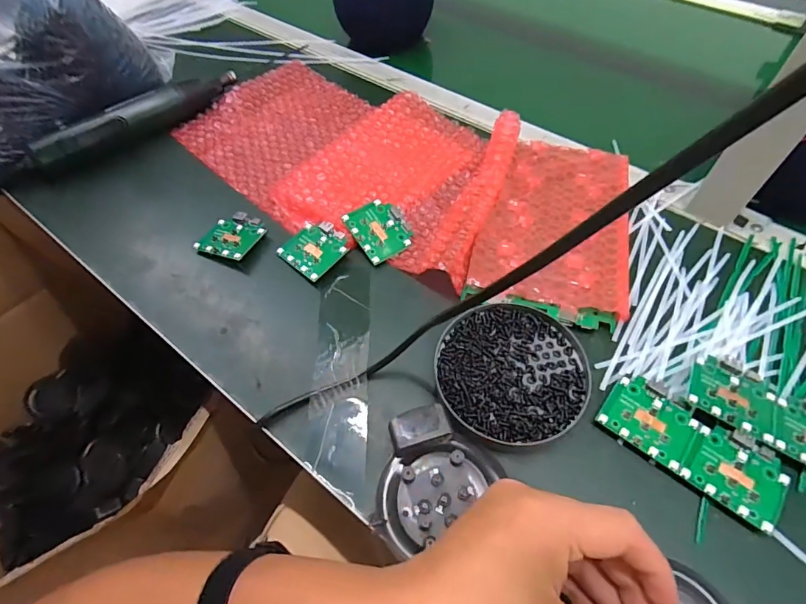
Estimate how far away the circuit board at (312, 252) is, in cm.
41.5
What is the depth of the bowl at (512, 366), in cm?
34.1
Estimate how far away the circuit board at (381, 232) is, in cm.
42.1
